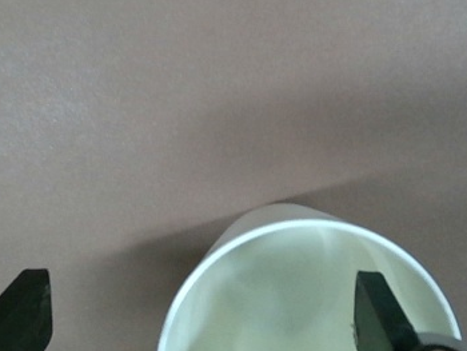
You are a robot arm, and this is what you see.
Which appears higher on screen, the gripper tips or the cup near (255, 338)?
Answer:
The gripper tips.
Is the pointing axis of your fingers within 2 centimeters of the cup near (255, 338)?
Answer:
No.
